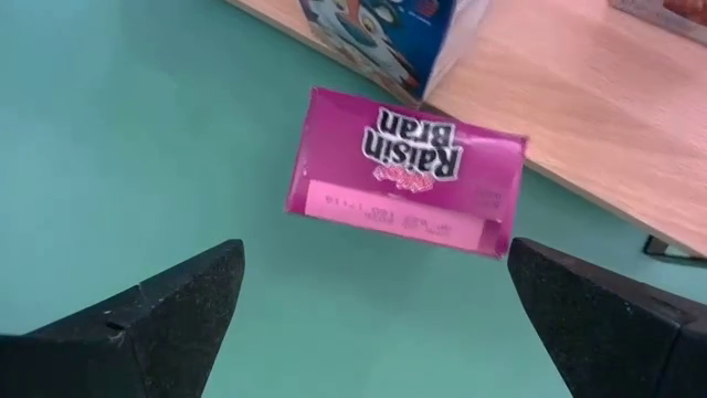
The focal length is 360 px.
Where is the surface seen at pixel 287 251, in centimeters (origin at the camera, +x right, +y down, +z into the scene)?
(-4.6, 3.5, 24.4)

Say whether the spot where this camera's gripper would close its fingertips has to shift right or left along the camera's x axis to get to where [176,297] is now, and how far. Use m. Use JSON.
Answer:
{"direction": "left", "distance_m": 0.047}

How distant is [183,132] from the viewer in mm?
257

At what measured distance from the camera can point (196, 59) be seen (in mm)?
262

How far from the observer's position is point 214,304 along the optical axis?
3.50 inches

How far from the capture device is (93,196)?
0.26 metres

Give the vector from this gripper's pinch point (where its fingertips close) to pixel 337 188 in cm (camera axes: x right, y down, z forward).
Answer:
(-1.6, -2.2, 0.6)

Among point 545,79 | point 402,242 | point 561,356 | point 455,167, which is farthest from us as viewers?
point 402,242

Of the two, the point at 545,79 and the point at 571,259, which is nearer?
the point at 571,259

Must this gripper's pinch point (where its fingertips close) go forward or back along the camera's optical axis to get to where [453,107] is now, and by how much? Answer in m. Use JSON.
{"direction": "forward", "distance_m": 0.089}

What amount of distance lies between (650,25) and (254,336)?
0.969ft

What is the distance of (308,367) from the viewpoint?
0.774 ft

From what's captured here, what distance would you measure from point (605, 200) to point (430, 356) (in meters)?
0.14

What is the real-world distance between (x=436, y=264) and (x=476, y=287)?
2.9cm

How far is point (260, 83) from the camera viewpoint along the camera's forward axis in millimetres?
256

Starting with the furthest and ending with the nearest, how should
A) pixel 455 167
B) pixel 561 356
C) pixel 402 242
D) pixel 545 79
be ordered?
pixel 402 242, pixel 545 79, pixel 455 167, pixel 561 356

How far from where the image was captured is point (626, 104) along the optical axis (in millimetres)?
191

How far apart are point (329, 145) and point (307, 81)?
0.15 meters

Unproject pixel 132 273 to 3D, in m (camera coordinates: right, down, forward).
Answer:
(-0.155, 0.051, 0.250)

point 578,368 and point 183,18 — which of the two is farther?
point 183,18

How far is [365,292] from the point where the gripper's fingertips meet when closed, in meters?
0.14

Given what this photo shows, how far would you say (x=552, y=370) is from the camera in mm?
223

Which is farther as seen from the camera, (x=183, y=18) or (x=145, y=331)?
(x=183, y=18)

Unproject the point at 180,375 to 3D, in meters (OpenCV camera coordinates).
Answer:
(-0.037, 0.037, 0.076)

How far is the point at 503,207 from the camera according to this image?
0.359ft

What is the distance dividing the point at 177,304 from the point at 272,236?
0.17 metres

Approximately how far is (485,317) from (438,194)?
153 millimetres
